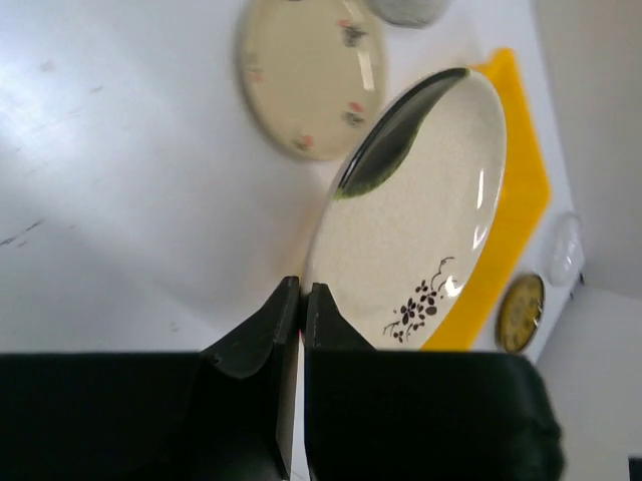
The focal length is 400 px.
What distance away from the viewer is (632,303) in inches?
34.96

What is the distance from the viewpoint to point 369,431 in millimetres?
30

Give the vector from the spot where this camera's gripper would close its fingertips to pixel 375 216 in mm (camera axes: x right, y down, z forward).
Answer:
(29, -28, 18)

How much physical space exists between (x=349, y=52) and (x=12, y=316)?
32.1 cm

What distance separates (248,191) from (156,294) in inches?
4.10

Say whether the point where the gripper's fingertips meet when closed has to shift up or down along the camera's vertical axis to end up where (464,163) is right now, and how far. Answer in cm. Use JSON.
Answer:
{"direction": "up", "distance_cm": 5.7}

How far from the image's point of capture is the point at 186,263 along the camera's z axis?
0.296m

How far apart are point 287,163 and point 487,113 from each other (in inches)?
7.29

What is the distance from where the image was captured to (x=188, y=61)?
0.881 feet

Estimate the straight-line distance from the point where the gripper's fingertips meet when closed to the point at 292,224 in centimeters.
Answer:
20.5

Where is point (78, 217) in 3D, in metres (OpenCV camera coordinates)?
(-0.153, -0.017, 0.247)

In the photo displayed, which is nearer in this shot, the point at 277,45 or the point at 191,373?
the point at 191,373

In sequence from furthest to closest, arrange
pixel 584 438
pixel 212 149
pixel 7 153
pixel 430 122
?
1. pixel 584 438
2. pixel 212 149
3. pixel 7 153
4. pixel 430 122

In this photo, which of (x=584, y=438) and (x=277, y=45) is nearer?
(x=277, y=45)

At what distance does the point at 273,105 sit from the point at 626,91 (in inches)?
21.69

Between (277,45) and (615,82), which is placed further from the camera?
(615,82)

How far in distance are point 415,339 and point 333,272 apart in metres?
0.086

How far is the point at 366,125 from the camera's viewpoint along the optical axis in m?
0.373

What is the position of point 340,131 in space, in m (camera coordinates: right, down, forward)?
(0.018, -0.102, 0.357)

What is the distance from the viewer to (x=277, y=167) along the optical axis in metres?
0.329

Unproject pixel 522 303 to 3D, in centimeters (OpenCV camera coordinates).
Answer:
(35.1, 10.3, 68.4)

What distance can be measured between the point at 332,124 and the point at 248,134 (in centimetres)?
8.3

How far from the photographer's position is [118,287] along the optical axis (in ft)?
0.886

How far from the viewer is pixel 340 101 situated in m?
0.352

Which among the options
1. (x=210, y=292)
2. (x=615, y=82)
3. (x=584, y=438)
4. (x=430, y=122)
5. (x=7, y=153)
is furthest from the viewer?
(x=584, y=438)

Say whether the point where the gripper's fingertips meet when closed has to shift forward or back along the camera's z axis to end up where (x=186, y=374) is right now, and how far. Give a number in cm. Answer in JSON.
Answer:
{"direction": "back", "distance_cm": 11.4}

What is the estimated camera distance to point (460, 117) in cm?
17.6
